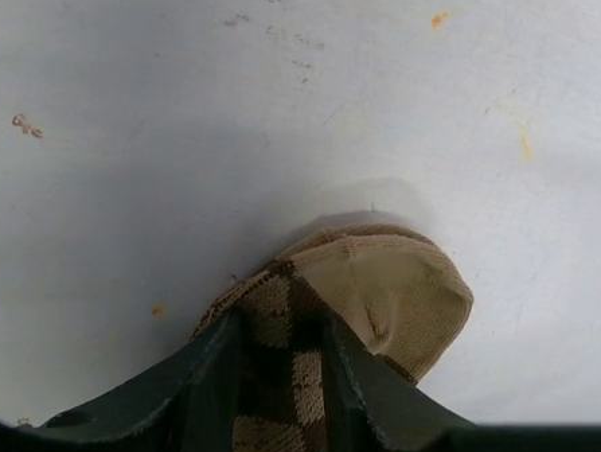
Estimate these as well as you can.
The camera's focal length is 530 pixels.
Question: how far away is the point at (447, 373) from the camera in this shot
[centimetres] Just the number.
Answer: 23.7

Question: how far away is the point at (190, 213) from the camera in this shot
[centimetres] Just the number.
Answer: 13.1

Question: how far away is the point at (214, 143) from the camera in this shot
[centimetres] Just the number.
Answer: 12.7

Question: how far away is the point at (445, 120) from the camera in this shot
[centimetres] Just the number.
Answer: 16.6

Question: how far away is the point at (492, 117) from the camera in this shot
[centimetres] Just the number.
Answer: 17.7

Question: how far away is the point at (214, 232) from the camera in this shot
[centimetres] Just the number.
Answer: 13.7

